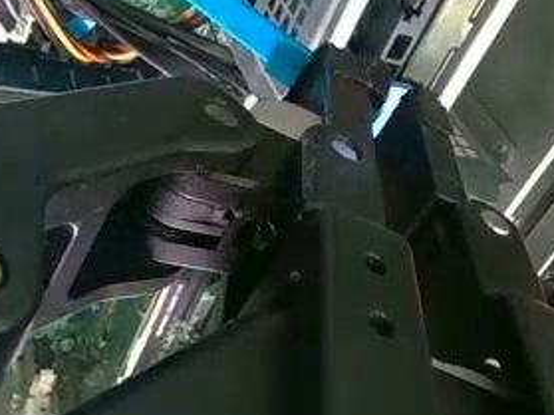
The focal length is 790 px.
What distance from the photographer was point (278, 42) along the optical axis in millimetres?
154

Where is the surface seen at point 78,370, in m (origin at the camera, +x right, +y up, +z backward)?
(-0.112, -0.092, -0.458)

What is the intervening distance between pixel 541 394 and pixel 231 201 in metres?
0.05

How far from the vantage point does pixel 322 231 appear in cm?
9.2

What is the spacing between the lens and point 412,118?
14.6 cm

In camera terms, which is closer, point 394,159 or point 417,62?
point 394,159

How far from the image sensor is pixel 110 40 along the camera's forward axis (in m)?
0.30

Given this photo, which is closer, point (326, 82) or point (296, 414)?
point (296, 414)

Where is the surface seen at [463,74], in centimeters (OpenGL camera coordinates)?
(5.3, 3.8, -21.9)

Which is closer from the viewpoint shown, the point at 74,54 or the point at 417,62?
the point at 417,62

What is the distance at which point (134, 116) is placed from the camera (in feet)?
0.33

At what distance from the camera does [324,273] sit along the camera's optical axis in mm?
85

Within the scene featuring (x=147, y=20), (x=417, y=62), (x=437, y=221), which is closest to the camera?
(x=437, y=221)

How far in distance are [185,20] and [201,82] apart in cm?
17.4

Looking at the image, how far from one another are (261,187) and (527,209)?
16.2cm

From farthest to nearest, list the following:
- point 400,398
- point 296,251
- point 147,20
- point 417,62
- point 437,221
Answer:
point 147,20 → point 417,62 → point 437,221 → point 296,251 → point 400,398

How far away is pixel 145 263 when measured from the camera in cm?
10.9

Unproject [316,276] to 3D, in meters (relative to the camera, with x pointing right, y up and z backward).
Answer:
(0.004, -0.007, -0.086)

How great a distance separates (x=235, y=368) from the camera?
79mm

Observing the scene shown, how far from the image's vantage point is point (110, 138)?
0.314 feet

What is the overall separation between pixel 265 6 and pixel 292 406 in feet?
0.62

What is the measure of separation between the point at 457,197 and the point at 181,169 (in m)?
0.05
